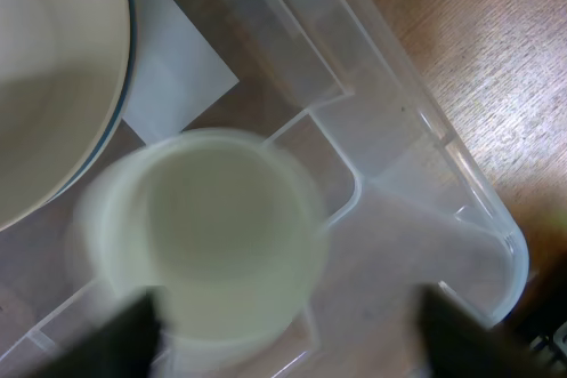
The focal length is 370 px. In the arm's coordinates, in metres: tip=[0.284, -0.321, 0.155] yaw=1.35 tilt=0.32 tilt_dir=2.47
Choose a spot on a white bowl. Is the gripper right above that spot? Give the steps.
White bowl: at (30, 37)
Going straight down, the gripper lands at: (258, 182)
Offset right in the picture: about -0.124 m
Offset up in the picture: about 0.088 m
Picture right, in the arm's axes = (cos(yaw), sin(yaw)) = (cos(1.35), sin(1.35)) = (0.219, 0.976)
Picture up, in the arm's axes = (-sin(yaw), cos(yaw)) = (-0.976, 0.219)
Move = offset right * picture right + offset up * picture up = -0.124 * (0.219, 0.976) + 0.088 * (-0.976, 0.219) = (-0.113, -0.102) m
New position = tip + move = (0.284, -0.321) + (-0.113, -0.102) = (0.171, -0.423) m
Length of the move = sqrt((-0.113)^2 + (-0.102)^2) = 0.152 m
Lined up (within 0.02 m)? 0.152 >= 0.02, so no
